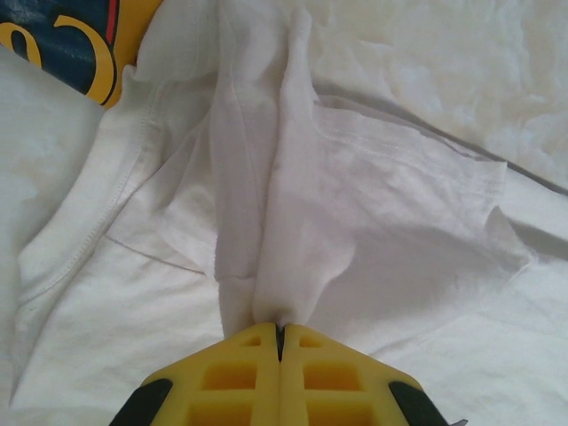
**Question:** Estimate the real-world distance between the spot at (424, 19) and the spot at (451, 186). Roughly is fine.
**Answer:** approx. 0.11 m

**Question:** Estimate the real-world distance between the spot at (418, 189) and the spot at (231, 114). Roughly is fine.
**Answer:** approx. 0.13 m

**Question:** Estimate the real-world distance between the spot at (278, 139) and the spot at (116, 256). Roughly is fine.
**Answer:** approx. 0.11 m

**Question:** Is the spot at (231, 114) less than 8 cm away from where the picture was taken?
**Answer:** no

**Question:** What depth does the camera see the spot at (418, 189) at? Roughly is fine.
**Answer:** approx. 0.22 m

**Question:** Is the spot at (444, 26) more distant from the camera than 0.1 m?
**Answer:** yes

